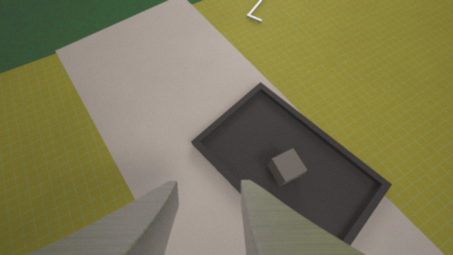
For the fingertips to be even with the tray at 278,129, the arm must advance 15.8 centimeters.
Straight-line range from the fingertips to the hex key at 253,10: 34.6 centimeters.
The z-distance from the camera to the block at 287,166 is 22.8 centimeters.
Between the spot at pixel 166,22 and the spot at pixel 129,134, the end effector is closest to the spot at pixel 129,134.
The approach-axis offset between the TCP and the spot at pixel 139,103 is 18.6 centimeters.
